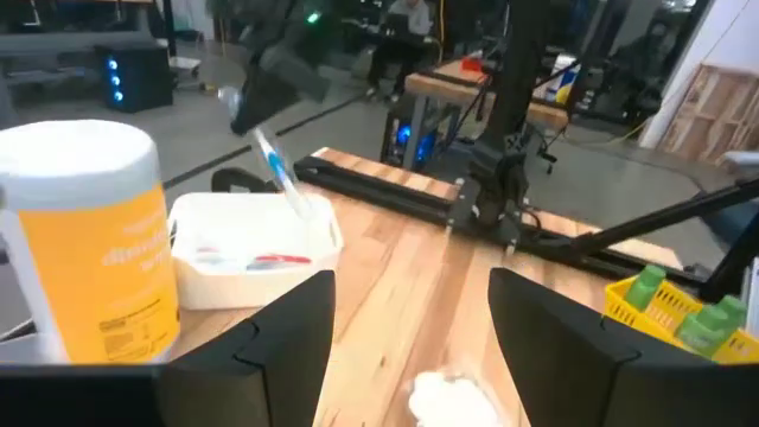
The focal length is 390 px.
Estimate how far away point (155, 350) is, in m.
0.359
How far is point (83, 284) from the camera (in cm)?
28.7
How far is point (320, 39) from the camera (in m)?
0.363
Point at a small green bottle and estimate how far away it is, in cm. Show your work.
Pixel: (642, 292)
Edges: (633, 305), (658, 266)
Apparent span = √((658 - 633)² + (305 - 266)²) = 46 px
Physical span ≈ 5.9 cm
Distance = focal length × physical span / apparent span = 390 × 5.9 / 46 = 50.0 cm
